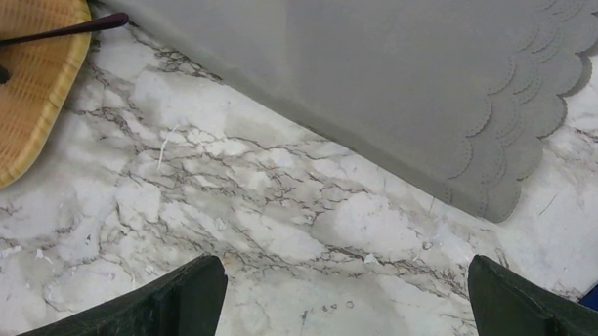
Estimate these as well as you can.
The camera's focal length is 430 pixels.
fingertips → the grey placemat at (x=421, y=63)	0.22 m.
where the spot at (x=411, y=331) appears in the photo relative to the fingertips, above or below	Below.
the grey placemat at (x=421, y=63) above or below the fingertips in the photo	Above.
